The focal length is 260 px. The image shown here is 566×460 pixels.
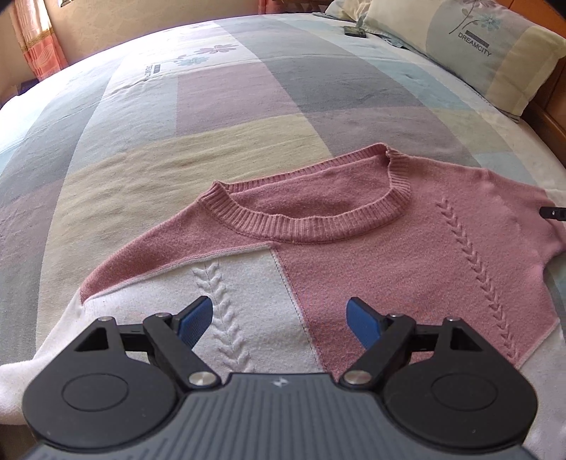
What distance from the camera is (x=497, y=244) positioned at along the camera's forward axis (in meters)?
0.219

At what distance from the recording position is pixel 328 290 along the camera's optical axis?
0.198 meters

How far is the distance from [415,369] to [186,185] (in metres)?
0.260

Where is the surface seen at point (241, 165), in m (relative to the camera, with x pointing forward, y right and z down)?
(0.276, -0.043, -0.080)

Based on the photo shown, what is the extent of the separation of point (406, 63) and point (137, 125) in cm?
65.0

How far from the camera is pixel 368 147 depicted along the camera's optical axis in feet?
0.913

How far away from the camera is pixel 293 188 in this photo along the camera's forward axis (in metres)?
0.248

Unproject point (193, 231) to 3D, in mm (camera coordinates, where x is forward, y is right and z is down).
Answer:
(225, -77, -7)

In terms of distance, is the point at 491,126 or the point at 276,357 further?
the point at 491,126

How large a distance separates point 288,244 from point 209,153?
15.0cm

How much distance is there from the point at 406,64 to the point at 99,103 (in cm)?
71.9

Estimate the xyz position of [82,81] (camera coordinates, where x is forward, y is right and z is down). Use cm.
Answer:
(49.8, -57.6, -45.8)

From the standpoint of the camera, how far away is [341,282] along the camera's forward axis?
0.203 meters

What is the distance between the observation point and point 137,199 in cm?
24.7

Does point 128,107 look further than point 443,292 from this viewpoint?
Yes

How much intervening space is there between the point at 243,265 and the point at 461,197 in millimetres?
255

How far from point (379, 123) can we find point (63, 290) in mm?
428

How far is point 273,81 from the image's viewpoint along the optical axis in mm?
392

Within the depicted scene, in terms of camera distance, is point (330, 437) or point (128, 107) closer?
point (330, 437)

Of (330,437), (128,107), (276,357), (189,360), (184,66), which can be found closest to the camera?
(330,437)

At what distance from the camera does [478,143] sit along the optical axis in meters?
0.336

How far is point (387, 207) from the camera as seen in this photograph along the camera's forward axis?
0.237 m

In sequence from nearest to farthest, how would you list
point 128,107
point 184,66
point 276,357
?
point 276,357
point 128,107
point 184,66
